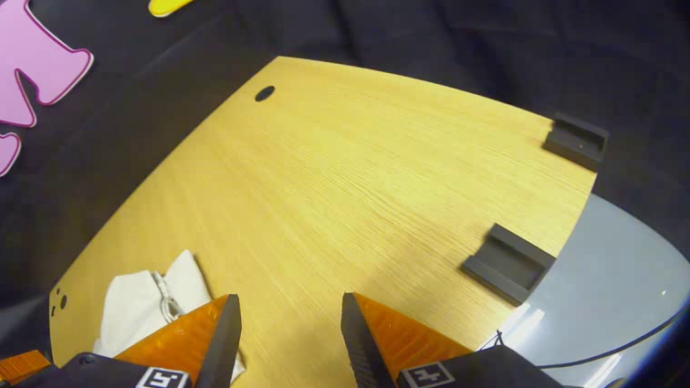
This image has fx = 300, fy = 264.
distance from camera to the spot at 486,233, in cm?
It's 27.1 cm away.

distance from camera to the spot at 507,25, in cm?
It's 49.9 cm away.

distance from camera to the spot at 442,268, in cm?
It's 27.2 cm away.

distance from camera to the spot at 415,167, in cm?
It's 35.5 cm away.

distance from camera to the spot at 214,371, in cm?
It's 7.3 cm away.

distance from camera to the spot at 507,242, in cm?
It's 23.9 cm away.

